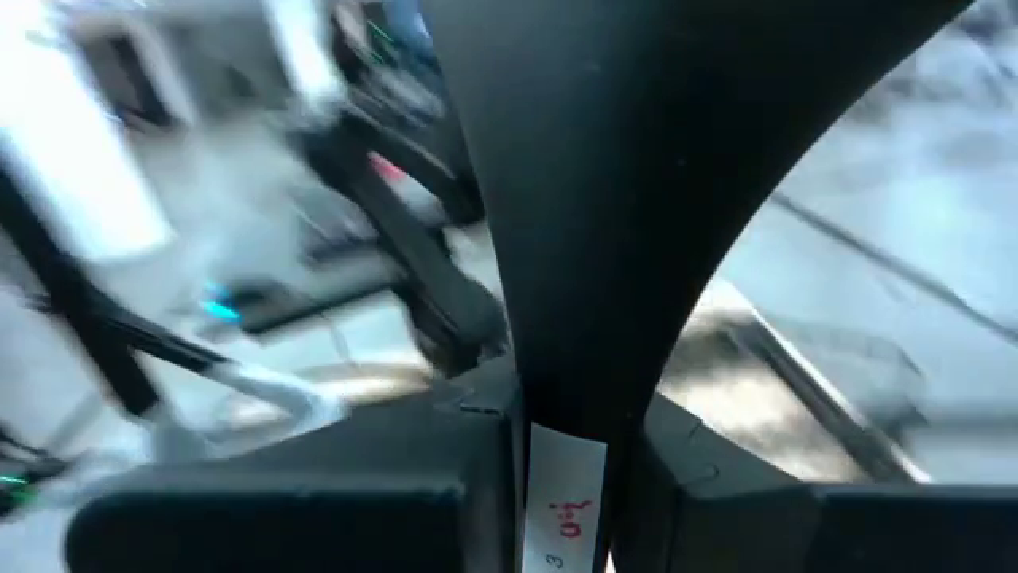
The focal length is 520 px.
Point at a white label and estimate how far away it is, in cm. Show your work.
Position in the image: (567, 456)
Edge pixels: (528, 498), (599, 502)
Size in pixels = √((599 − 528)² + (502 − 498)²) = 71 px
Real size ≈ 1.2 cm
Depth = focal length × real size / size in pixels = 520 × 1.2 / 71 = 8.8 cm
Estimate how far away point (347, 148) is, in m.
0.567
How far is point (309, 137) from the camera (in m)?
0.567
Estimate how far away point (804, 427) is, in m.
0.544
